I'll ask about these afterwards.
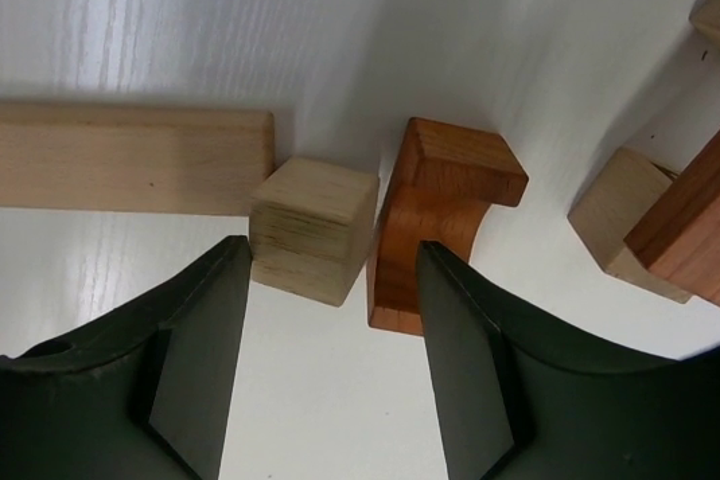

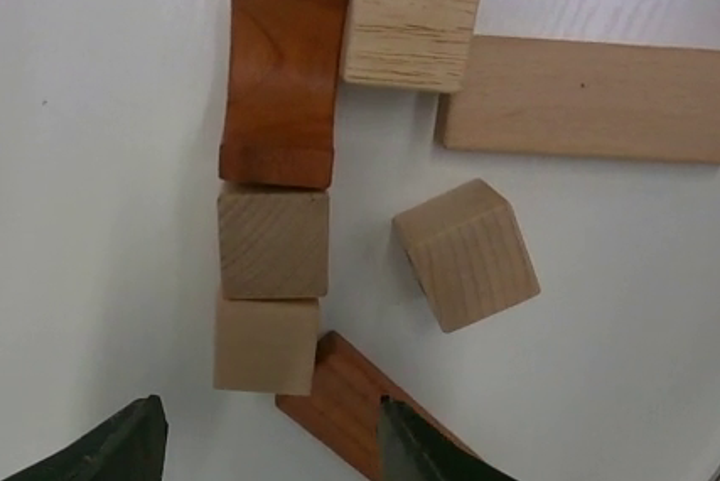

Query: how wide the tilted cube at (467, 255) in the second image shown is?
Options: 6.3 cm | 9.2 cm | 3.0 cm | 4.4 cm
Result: 3.0 cm
